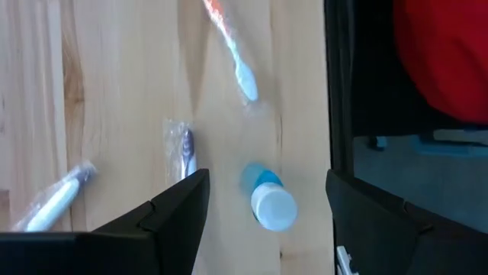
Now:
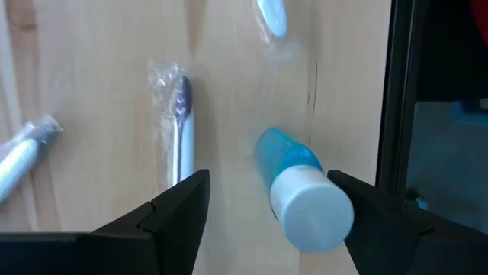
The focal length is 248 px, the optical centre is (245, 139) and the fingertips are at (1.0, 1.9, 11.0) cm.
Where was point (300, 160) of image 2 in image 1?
[269, 180]
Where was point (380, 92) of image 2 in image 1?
[327, 131]
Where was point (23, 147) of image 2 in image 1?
[68, 186]
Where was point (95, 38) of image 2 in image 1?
[125, 106]
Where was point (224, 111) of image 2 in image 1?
[217, 152]
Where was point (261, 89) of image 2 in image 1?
[244, 136]
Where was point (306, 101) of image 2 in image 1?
[276, 142]
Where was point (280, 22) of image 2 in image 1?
[253, 92]
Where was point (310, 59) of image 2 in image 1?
[276, 113]
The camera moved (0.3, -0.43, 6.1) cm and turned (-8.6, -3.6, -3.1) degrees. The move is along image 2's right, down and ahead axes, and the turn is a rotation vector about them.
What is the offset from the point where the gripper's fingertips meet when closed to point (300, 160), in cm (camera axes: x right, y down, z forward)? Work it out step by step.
In image 1: (269, 180)
Lens distortion: small
Without the rotation = (269, 180) rotated by (8.6, 3.6, 3.1) degrees = (283, 144)
Shift in x = 283 - 300 = -17 px
Pixels from centre = 283 - 245 = 38 px
Depth = (focal length · move right - pixels from centre · move ahead) / shift = (248 · 0.3 - 38 · 6.1) / (-17) = (74.4 - 231.8) / (-17) = -157.4 / (-17) = 9.3 cm
Right of the camera = (x - centre x) · depth / focal length = (300 - 245) · 9.3 / 248 = 2.1 cm
Down from the camera = (y - centre y) · depth / focal length = (160 - 139) · 9.3 / 248 = 0.8 cm
Offset = (right, down, depth) - fingertips = (2.1, 0.8, 9.3) - (1.0, 1.9, 11.0) = (1.1, -1.1, -1.7) cm
Would closing now pinch that exact spot? maybe
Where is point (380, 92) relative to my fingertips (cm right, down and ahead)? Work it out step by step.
In image 1: (327, 131)
Lens distortion: small
Without the rotation = (327, 131) rotated by (8.6, 3.6, 3.1) degrees = (347, 98)
Shift in x = 347 - 380 = -33 px
Pixels from centre = 347 - 245 = 102 px
Depth = (focal length · move right - pixels from centre · move ahead) / shift = (248 · 0.3 - 102 · 6.1) / (-33) = (74.4 - 622.2) / (-33) = -547.8 / (-33) = 16.6 cm
Right of the camera = (x - centre x) · depth / focal length = (380 - 245) · 16.6 / 248 = 9.0 cm
Down from the camera = (y - centre y) · depth / focal length = (92 - 139) · 16.6 / 248 = -3.1 cm
Offset = (right, down, depth) - fingertips = (9.0, -3.1, 16.6) - (1.0, 1.9, 11.0) = (8.0, -5.0, 5.6) cm
Would closing now pinch that exact spot? no
